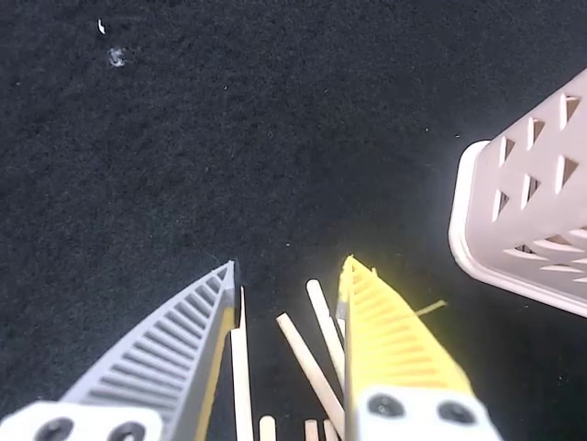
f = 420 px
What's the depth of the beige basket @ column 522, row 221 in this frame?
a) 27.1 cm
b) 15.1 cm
b)
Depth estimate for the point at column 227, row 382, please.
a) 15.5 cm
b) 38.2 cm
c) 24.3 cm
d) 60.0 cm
a)
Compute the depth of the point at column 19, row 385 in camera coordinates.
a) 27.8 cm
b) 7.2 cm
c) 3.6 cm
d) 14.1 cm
d)
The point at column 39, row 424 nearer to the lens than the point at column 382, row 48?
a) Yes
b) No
a)
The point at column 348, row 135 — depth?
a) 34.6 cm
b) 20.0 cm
b)
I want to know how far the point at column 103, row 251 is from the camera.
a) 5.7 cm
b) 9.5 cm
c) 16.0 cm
c)
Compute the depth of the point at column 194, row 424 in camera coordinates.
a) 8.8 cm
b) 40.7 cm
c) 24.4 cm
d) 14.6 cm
a)
